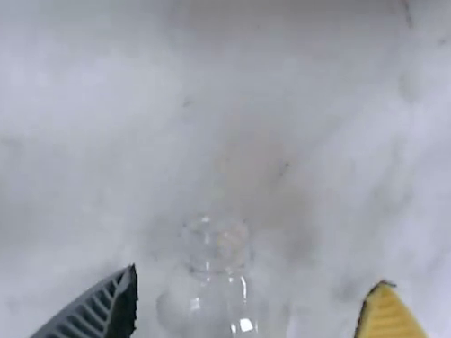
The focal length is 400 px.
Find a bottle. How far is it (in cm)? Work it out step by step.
Location: (208, 309)
Edges: (165, 334), (261, 319)
Size in pixels = sqrt((261 - 165)^2 + (334 - 319)^2) = 97 px
Physical size ≈ 3.3 cm
Depth = focal length * physical size / size in pixels = 400 * 3.3 / 97 = 13.6 cm
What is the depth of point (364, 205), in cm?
13.2
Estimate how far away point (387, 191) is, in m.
0.130
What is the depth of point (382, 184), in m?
0.129
